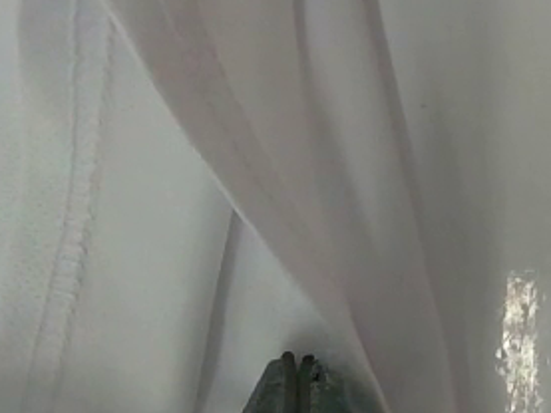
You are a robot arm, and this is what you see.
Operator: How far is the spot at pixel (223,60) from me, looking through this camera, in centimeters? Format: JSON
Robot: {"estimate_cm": 13.7}
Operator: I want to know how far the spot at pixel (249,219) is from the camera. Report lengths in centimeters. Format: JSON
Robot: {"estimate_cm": 13.9}
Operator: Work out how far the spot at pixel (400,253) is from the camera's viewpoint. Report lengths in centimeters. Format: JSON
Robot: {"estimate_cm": 14.3}
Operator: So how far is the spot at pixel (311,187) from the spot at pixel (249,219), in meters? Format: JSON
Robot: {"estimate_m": 0.013}
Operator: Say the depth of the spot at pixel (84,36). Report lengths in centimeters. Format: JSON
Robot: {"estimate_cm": 14.5}
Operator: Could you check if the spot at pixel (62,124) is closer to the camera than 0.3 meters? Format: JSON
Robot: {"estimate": true}
